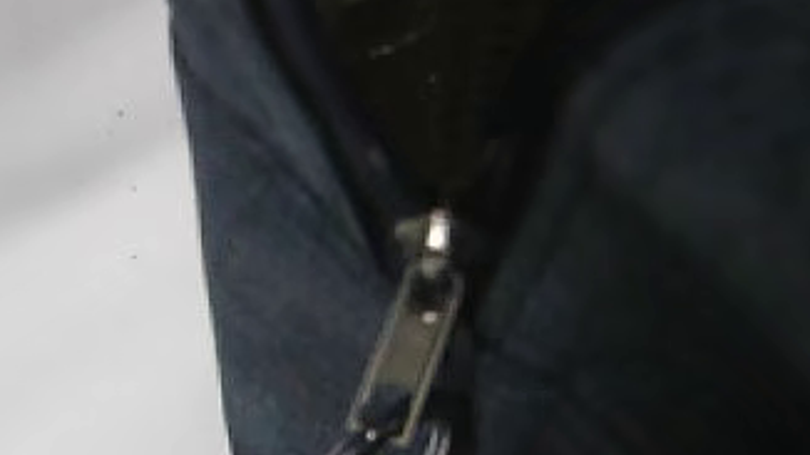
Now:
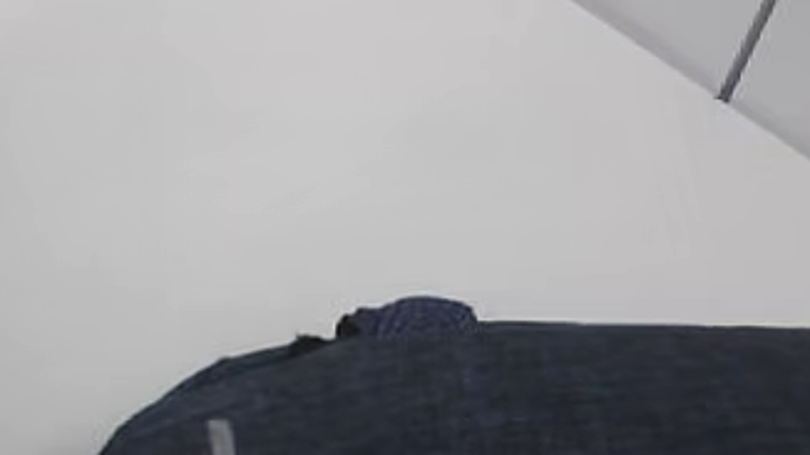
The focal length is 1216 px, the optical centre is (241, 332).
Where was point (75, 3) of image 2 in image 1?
out of view
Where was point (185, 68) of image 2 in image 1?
out of view
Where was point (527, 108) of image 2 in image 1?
out of view
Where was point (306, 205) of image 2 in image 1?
out of view
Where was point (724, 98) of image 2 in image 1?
out of view
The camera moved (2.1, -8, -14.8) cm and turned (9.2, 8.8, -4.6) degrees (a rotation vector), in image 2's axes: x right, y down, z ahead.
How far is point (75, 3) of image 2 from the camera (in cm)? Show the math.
Same point in image 1: out of view, so can't triangulate
Estimated depth ≈ 58.4 cm
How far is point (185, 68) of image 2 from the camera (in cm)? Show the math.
Same point in image 1: out of view, so can't triangulate
Estimated depth ≈ 55.8 cm
